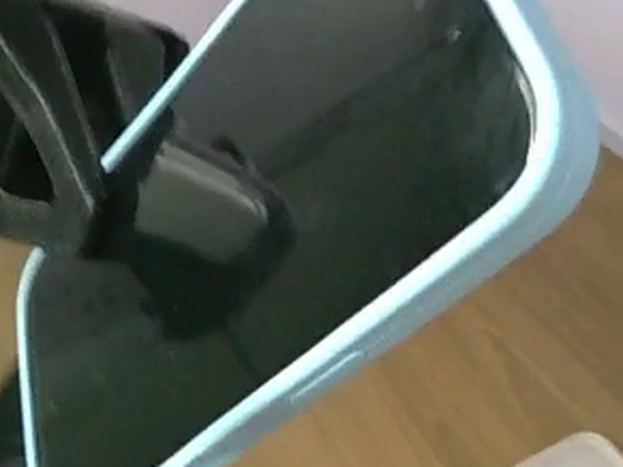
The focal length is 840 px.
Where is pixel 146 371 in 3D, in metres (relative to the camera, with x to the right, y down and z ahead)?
(-0.033, 0.027, 0.170)

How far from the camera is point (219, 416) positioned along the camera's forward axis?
14.8 centimetres

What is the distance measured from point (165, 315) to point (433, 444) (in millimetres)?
412

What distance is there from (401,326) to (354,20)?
0.167 ft

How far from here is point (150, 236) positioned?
177 millimetres

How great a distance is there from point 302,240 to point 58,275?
0.09 metres

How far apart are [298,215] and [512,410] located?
1.489ft

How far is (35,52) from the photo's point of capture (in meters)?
0.21

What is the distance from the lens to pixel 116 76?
0.22 metres

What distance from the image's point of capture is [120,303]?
182mm

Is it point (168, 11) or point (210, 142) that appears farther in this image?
point (168, 11)

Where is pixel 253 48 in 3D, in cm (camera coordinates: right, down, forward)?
(-1.1, -3.5, 15.8)

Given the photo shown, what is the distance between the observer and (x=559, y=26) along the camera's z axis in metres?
0.80

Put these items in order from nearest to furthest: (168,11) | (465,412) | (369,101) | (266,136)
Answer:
1. (369,101)
2. (266,136)
3. (465,412)
4. (168,11)

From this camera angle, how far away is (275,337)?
0.14m

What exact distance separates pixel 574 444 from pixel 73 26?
0.42 m

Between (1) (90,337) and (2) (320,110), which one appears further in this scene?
(1) (90,337)

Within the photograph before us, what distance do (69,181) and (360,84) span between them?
0.08 metres

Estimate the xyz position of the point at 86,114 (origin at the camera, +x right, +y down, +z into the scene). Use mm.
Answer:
(-54, -29, 204)

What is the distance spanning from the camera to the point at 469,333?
0.61 metres

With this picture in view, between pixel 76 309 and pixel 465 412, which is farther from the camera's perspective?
pixel 465 412

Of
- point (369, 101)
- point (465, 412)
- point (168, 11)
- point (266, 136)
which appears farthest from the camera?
point (168, 11)

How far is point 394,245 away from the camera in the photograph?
0.403 ft
